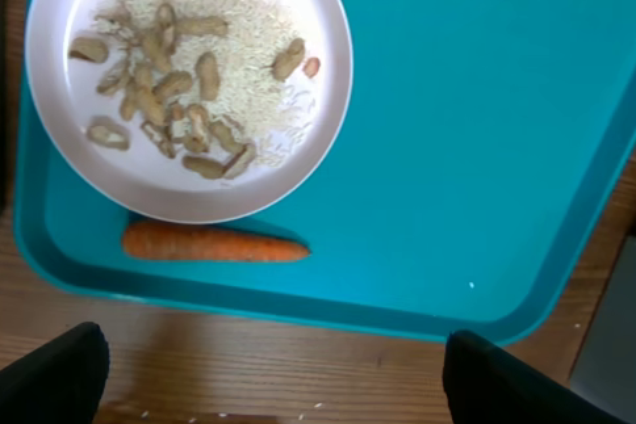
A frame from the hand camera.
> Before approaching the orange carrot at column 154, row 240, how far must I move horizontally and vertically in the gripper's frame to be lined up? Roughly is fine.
Move the gripper 0.08 meters left and 0.07 meters down.
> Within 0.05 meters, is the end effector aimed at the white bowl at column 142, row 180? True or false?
False.
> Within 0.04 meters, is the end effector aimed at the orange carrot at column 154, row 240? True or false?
False.
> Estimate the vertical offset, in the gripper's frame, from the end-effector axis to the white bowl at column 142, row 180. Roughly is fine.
In the gripper's frame, the vertical correction needed to align with the white bowl at column 142, row 180 is 0.04 meters down.
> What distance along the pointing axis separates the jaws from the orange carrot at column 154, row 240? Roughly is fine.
Around 0.16 meters to go.
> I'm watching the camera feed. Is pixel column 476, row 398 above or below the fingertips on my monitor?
Pixel column 476, row 398 appears below the fingertips in the image.
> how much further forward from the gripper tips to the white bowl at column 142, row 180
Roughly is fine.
That'd be 0.18 meters.
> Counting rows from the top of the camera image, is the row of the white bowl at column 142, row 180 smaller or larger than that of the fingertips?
The row number is smaller for the white bowl at column 142, row 180.
